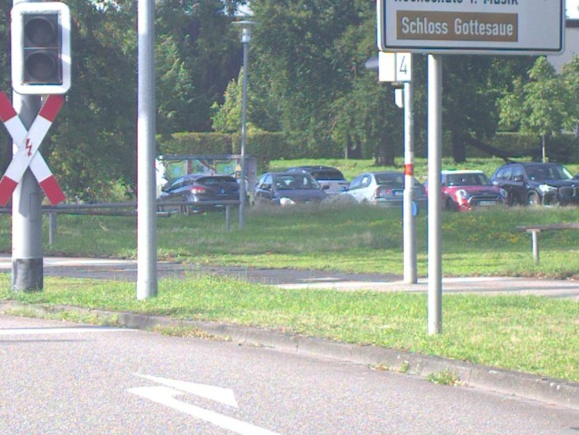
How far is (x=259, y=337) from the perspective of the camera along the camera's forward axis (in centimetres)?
2005

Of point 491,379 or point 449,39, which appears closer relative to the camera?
point 491,379

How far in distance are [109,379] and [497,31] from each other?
4.91 meters

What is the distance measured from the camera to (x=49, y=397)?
1519 centimetres

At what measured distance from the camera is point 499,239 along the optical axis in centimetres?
4550

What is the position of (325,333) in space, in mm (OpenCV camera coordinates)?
(297, 946, 19607)

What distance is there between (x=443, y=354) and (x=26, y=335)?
468 centimetres

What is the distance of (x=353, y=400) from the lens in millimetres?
15281

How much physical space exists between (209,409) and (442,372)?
9.64 ft

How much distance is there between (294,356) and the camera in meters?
18.8

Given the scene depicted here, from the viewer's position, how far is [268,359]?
18.3 m

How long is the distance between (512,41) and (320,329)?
2868 mm

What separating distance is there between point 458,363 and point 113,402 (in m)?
3.07

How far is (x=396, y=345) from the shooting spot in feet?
59.7

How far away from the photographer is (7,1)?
5115cm

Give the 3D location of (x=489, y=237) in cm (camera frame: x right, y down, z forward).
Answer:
(380, 38, 4538)

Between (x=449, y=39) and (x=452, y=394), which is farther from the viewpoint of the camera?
(x=449, y=39)

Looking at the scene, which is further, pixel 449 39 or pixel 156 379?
pixel 449 39

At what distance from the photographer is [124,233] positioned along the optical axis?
137 ft

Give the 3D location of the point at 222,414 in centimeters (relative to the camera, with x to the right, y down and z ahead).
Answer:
(-40, 117, 1425)

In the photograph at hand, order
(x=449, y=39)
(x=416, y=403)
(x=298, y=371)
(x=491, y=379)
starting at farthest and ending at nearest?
(x=449, y=39) > (x=298, y=371) > (x=491, y=379) > (x=416, y=403)

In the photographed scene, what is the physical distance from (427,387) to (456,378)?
0.94ft

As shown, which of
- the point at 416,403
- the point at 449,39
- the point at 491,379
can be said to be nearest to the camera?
the point at 416,403
